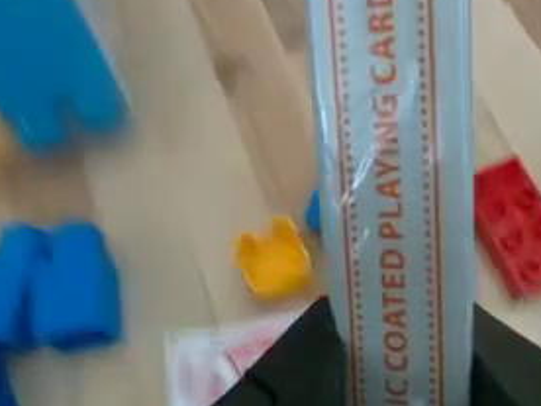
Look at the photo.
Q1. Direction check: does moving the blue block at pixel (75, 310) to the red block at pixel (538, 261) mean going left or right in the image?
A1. Right.

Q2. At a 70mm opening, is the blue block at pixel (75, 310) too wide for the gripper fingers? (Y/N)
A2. N.

